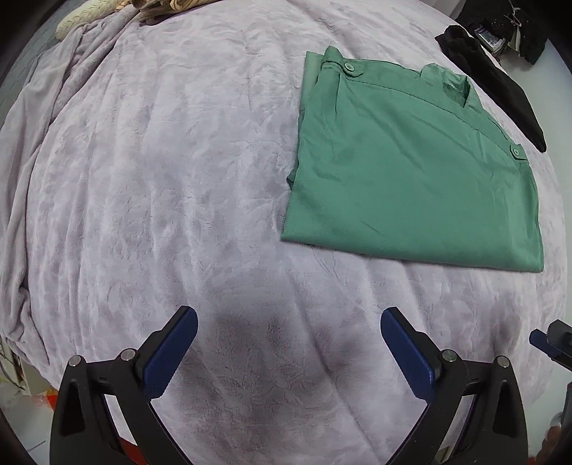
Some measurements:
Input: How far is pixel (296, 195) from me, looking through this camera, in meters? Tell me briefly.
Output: 0.199 meters from the camera.
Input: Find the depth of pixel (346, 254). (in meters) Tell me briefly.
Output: Somewhere near 0.203 meters.
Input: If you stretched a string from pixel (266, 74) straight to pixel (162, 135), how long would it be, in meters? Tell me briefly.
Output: Looks like 0.155 meters.
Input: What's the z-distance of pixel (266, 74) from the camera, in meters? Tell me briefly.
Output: Around 0.228 meters.
